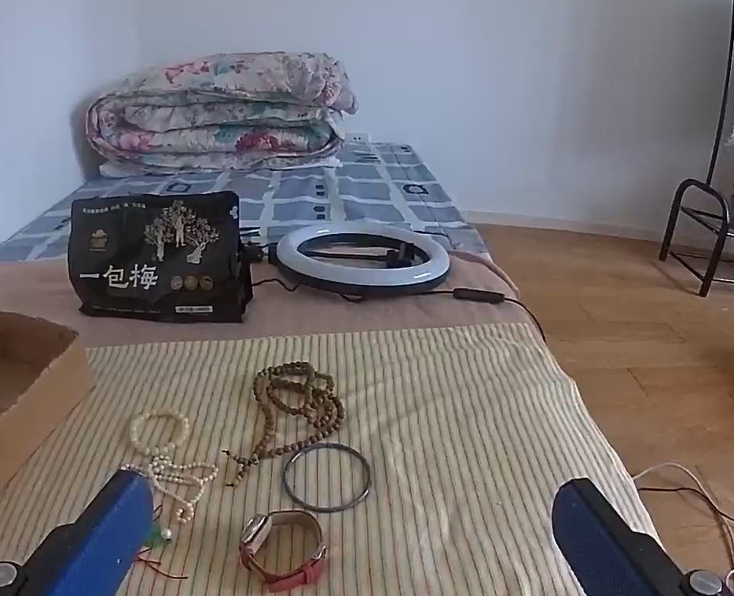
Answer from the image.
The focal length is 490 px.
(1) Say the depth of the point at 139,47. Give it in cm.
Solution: 146.9
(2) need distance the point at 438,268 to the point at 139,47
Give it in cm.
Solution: 151.8
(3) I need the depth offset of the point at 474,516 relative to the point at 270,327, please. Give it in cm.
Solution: -22.2
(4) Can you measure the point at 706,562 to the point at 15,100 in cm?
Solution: 166.9
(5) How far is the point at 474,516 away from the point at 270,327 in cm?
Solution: 32.5
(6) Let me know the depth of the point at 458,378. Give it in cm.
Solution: 48.3
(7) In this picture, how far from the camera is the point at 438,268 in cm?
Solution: 66.4
